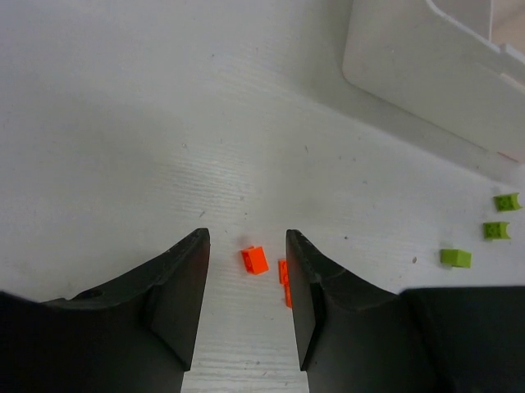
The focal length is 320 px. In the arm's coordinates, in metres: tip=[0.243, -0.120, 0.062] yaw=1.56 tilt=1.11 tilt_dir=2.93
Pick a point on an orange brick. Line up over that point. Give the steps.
Orange brick: at (255, 259)
Going straight down, the gripper lands at: (219, 242)
Gap right in the image ≈ 0.020 m
Gap up in the image ≈ -0.010 m
Image right, in the arm's axes = (cos(yaw), sin(yaw)) = (cos(1.56), sin(1.56)) = (0.011, 1.000)
Image up, in the arm's axes = (-sin(yaw), cos(yaw)) = (-1.000, 0.011)
Move = gap right · image right + gap up · image up = 0.020 · (0.011, 1.000) + (-0.010) · (-1.000, 0.011) = (0.010, 0.020) m
New position = tip + move = (0.243, -0.120) + (0.010, 0.020) = (0.253, -0.100) m
Length of the move = √(0.010² + 0.020²) = 0.022 m
Lined up to begin with (within 0.02 m)? 0.022 ≥ 0.02, so no
